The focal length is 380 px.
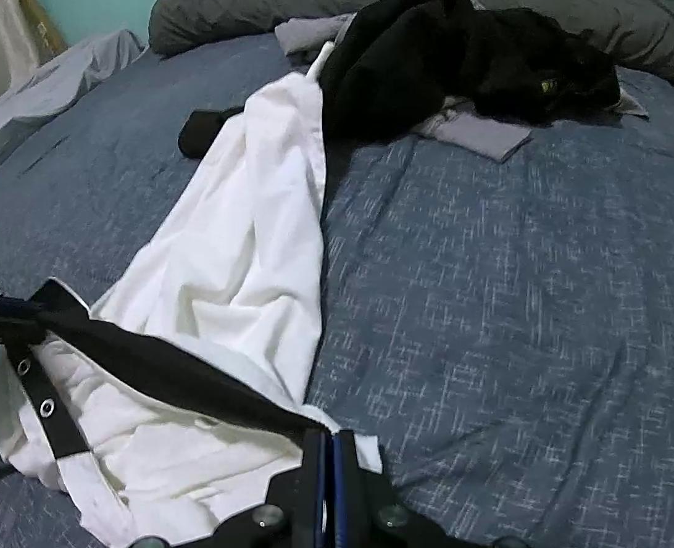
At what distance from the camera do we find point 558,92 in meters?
0.351

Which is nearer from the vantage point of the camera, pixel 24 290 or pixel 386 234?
pixel 386 234

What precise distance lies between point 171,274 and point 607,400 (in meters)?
0.294

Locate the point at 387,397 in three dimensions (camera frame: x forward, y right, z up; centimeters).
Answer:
(19.4, 2.7, -6.5)

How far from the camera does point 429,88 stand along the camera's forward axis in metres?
0.341

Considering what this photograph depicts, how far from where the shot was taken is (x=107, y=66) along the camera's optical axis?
39.70 inches

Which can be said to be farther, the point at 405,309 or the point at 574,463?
the point at 405,309

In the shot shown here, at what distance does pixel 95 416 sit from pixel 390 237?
0.228 m

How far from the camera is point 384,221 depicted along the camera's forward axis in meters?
0.278

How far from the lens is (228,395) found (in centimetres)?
15.4

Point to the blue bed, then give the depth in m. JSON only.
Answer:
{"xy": [543, 304], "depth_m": 0.214}

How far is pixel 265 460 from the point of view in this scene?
0.510 ft

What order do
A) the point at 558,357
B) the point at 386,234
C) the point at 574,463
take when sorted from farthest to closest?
the point at 386,234 → the point at 558,357 → the point at 574,463

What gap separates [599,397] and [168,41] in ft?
3.881

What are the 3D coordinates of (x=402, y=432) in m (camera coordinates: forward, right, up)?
(0.180, 0.034, -0.080)

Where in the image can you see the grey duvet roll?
(636, 7)

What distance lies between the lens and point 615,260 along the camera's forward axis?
227 mm

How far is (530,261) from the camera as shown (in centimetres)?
23.7

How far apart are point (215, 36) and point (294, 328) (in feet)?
3.167
